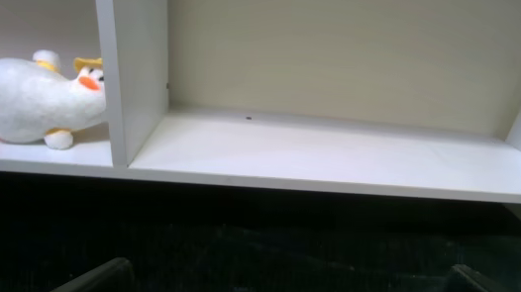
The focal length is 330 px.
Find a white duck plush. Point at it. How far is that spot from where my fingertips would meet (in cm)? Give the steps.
Where the fingertips would meet: pixel (290, 267), depth ≈ 9.9 cm
White duck plush: pixel (37, 105), depth ≈ 28.7 cm
Ahead = object depth - fingertip depth = 28.7 - 9.9 = 18.8 cm
Right of the fingertips ≈ -22.5 cm
Down from the fingertips ≈ -8.6 cm
Distance = sqrt(ahead^2 + right^2 + down^2) = sqrt(18.8^2 + (-22.5)^2 + (-8.6)^2) = 30.6 cm
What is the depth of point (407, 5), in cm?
43.6
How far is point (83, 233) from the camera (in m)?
0.348
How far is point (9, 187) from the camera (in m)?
0.405
